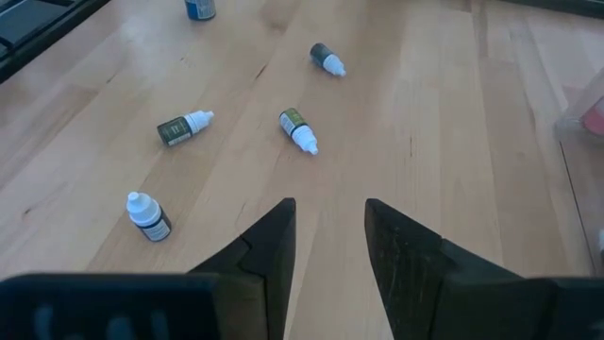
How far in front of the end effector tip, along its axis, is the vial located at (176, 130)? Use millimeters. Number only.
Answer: 152
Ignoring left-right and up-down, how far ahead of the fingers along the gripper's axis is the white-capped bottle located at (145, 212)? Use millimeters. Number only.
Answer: 69
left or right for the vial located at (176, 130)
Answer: left
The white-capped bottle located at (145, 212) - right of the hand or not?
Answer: no
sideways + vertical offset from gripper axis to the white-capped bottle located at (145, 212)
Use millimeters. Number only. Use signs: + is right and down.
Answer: (-106, 34)
